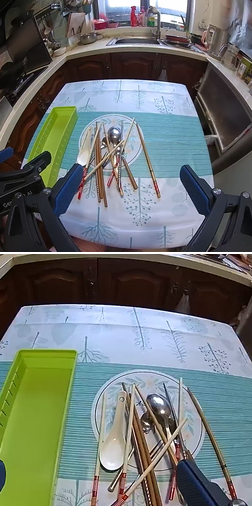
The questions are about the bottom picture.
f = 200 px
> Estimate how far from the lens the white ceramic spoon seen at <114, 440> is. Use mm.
300 mm
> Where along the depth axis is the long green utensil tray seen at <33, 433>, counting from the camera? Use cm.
28.9 cm
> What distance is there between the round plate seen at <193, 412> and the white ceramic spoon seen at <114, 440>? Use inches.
6.2 in
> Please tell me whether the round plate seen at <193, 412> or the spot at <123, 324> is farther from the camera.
The spot at <123, 324>
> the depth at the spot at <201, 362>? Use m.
0.451 m
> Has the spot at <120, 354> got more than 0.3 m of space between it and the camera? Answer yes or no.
Yes
